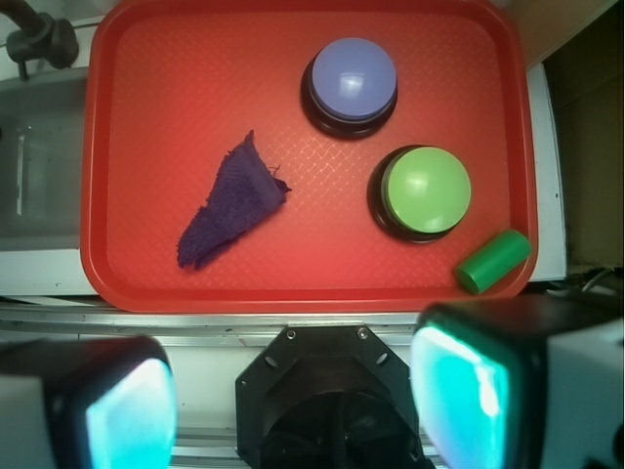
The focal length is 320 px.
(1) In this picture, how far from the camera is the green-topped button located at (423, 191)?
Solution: 0.260 m.
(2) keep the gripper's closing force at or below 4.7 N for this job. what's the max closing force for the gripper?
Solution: 4.7 N
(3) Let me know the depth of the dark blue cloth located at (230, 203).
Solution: 0.285 m.
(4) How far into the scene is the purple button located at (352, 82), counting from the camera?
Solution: 0.264 m.
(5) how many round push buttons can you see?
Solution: two
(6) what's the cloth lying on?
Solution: the cloth is lying on the red tray.
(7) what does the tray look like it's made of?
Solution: plastic
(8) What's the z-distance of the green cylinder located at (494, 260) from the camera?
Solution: 0.275 m.
